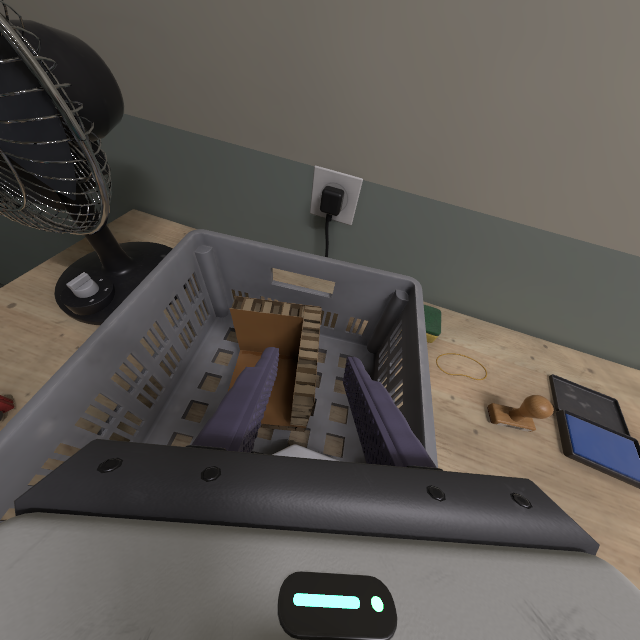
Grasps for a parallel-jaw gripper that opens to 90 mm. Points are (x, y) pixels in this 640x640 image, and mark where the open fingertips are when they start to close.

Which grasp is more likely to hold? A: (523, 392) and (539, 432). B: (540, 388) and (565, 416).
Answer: A

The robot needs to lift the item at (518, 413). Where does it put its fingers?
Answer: [[524, 394], [537, 429]]

